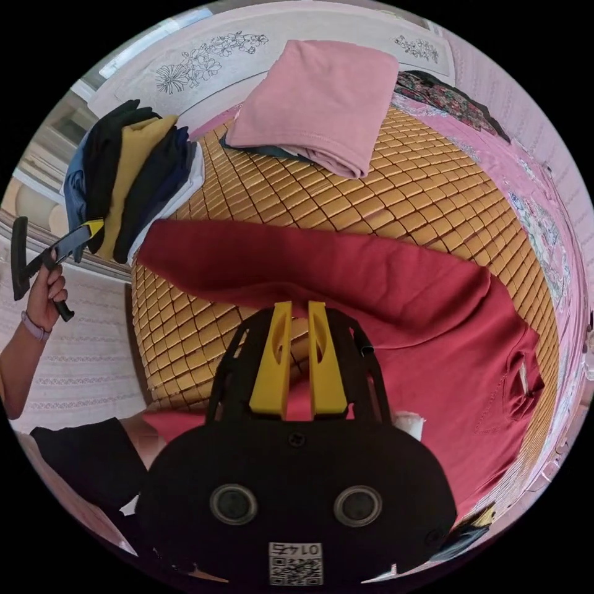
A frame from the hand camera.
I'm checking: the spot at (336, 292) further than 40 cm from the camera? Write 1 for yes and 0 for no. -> 0
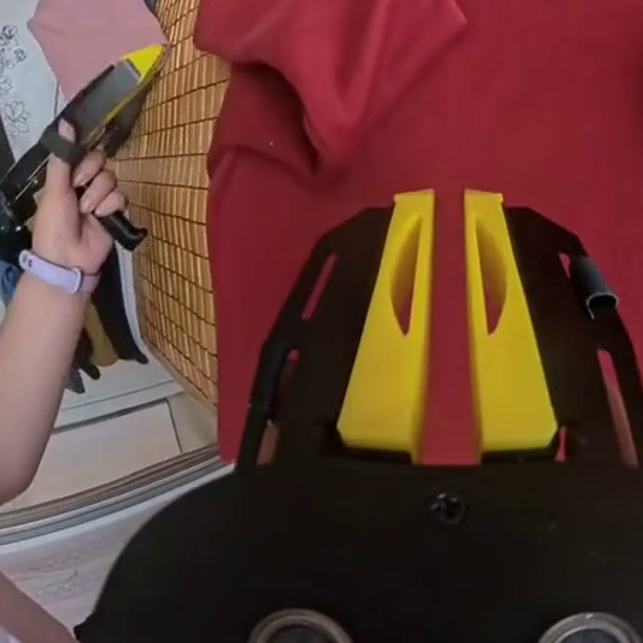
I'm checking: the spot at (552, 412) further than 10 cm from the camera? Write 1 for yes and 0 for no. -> 0
